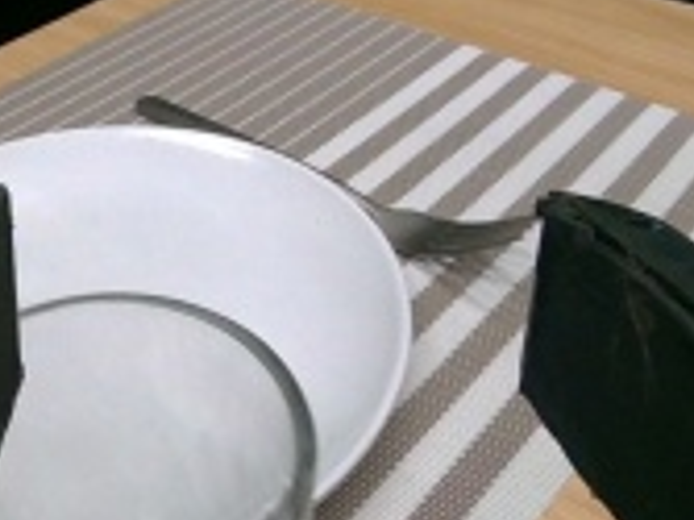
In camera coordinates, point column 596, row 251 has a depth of 9.4cm.
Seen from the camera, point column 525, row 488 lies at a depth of 25.5cm.
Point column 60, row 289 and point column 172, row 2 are 24.1cm apart.
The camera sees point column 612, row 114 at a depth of 40.2cm.
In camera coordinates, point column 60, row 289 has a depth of 29.9cm.
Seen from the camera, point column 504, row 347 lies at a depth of 29.5cm.
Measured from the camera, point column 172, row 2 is 48.5cm away.
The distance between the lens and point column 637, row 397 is 8.9cm.
